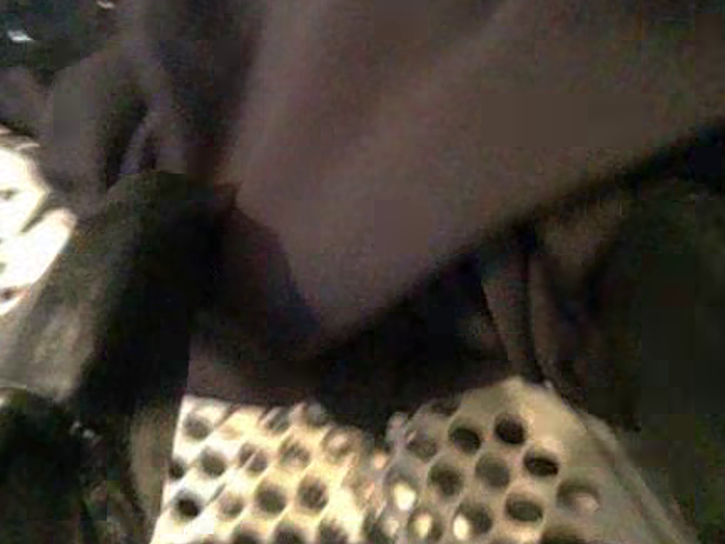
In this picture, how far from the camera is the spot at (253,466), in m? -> About 0.104 m
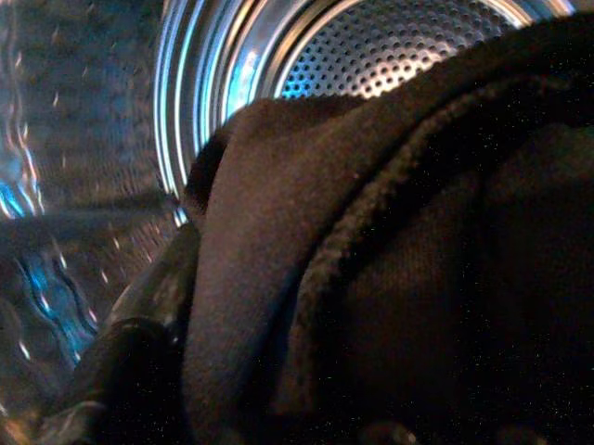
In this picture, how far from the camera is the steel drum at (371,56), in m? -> About 0.454 m
